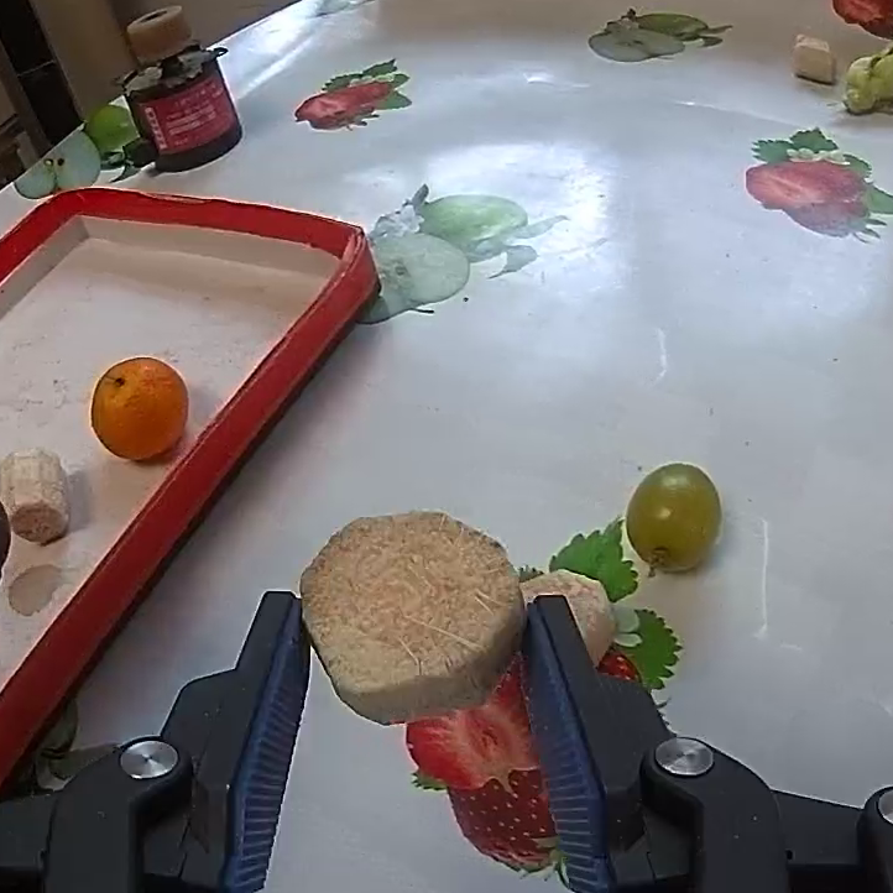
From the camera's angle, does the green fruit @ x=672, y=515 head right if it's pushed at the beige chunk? no
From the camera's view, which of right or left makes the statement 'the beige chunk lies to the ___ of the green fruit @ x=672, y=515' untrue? right
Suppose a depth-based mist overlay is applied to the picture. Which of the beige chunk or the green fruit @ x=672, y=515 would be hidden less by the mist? the beige chunk
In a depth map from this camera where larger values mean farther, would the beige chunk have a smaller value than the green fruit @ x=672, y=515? yes
